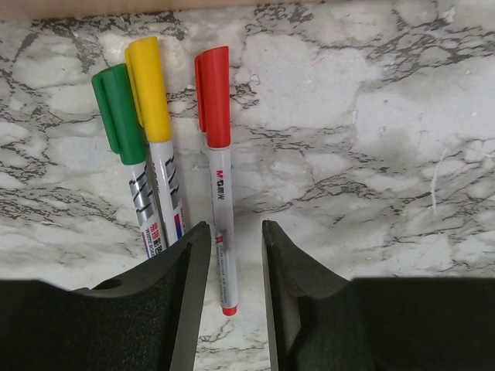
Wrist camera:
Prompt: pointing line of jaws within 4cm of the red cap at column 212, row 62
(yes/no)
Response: No.

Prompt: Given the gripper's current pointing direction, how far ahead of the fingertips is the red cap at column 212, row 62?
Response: ~3.6cm.

